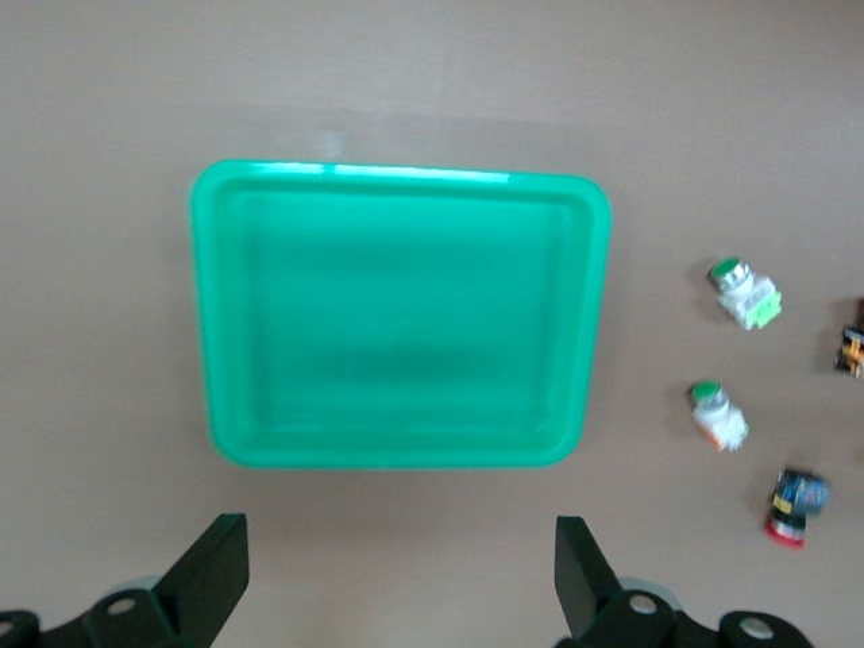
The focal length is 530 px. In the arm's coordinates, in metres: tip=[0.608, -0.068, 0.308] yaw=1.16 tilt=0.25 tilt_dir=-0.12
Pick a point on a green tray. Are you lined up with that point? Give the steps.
Green tray: at (400, 313)
Spot straight below the gripper: (397, 287)
Offset right in the image ≈ 0.002 m
Offset up in the image ≈ -0.024 m
Image right, in the arm's axes = (cos(yaw), sin(yaw)) = (cos(1.16), sin(1.16)) = (0.399, 0.917)
Image up, in the arm's axes = (-sin(yaw), cos(yaw)) = (-0.917, 0.399)
Move = offset right × image right + offset up × image up = 0.002 × (0.399, 0.917) + (-0.024) × (-0.917, 0.399) = (0.023, -0.008) m
Target = tip + move = (0.608, -0.068) + (0.023, -0.008) = (0.631, -0.076) m
Length of the move = √(0.023² + (-0.008)²) = 0.024 m
Lined up (within 0.02 m)? 0.024 ≥ 0.02, so no
